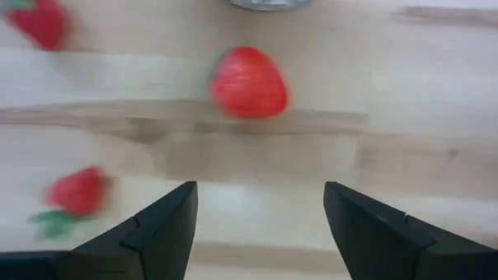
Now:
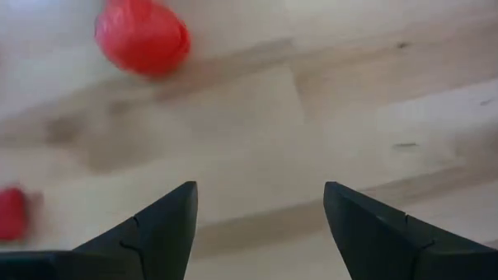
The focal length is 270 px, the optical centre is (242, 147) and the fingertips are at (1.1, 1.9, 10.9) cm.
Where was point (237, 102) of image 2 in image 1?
[305, 155]
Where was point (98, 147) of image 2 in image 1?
[175, 155]
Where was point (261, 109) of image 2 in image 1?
[322, 167]
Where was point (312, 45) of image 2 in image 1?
[382, 127]
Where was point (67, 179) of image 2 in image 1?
[140, 174]
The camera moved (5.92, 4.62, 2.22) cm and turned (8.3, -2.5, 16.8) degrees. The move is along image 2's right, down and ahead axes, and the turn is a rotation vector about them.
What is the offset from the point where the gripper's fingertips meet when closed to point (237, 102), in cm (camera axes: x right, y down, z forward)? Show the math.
Match in image 1: (305, 155)
Lens distortion: small
Corrected for the turn = (305, 155) rotated by (-8.3, 2.5, -16.8) degrees = (323, 173)
Parallax in x = 323 - 237 = 86 px
Pixels from centre = 323 - 242 = 81 px
Depth = (focal length × move right - pixels from centre × move ahead) / parallax = (270 × 5.92 - 81 × 2.22) / 86 = (1598.4 - 179.82) / 86 = 1418.58 / 86 = 16.5 cm
Right of the camera = (x - centre x) × depth / focal length = (237 - 242) × 16.5 / 270 = -0.3 cm
Down from the camera = (y - centre y) × depth / focal length = (102 - 147) × 16.5 / 270 = -2.8 cm
Offset = (right, down, depth) - fingertips = (-0.3, -2.8, 16.5) - (1.1, 1.9, 10.9) = (-1.4, -4.7, 5.6) cm
Between the fingers? no
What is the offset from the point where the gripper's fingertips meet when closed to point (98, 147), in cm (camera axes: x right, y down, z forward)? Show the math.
Match in image 1: (175, 155)
Lens distortion: small
Corrected for the turn = (175, 155) rotated by (-8.3, 2.5, -16.8) degrees = (197, 211)
Parallax in x = 197 - 98 = 99 px
Pixels from centre = 197 - 242 = -45 px
Depth = (focal length × move right - pixels from centre × move ahead) / parallax = (270 × 5.92 - (-45) × 2.22) / 99 = (1598.4 - (-99.9)) / 99 = 1698.3 / 99 = 17.2 cm
Right of the camera = (x - centre x) × depth / focal length = (98 - 242) × 17.2 / 270 = -9.2 cm
Down from the camera = (y - centre y) × depth / focal length = (147 - 147) × 17.2 / 270 = 0.0 cm
Offset = (right, down, depth) - fingertips = (-9.2, 0.0, 17.2) - (1.1, 1.9, 10.9) = (-10.3, -1.9, 6.3) cm
Between the fingers? no
